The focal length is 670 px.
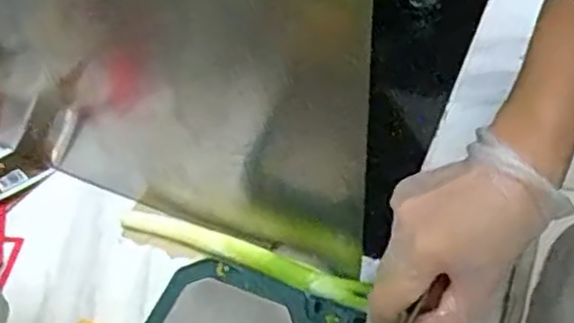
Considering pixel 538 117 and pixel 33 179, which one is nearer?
pixel 538 117

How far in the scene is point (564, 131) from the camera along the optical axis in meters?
0.380

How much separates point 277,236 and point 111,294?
0.509 ft

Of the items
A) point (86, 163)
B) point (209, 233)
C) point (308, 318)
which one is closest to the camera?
point (308, 318)

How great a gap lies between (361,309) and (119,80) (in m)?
0.340

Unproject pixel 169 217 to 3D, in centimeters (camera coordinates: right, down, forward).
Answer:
(-10.4, 4.9, 60.2)

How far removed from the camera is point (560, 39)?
1.264 ft

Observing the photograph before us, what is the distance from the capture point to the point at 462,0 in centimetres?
78.0

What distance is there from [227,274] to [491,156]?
0.797 ft

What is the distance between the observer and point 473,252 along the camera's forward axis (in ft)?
1.248

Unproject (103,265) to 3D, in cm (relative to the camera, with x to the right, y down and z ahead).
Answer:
(-16.3, 9.1, 60.4)

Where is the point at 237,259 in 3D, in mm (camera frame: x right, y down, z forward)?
(-41, 81, 567)

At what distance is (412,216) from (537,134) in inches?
3.38

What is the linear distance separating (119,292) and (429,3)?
0.462m

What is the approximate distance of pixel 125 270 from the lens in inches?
23.71

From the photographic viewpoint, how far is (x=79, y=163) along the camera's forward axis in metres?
0.646

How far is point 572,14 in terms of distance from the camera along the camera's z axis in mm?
384

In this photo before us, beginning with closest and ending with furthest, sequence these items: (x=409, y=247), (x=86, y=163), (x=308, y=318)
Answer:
(x=409, y=247), (x=308, y=318), (x=86, y=163)

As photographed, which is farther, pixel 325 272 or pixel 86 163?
pixel 86 163

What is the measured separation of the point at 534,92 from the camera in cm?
39.1

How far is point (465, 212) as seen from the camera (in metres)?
0.384

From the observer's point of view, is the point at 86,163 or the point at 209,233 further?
the point at 86,163

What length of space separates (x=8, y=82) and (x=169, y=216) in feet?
0.858
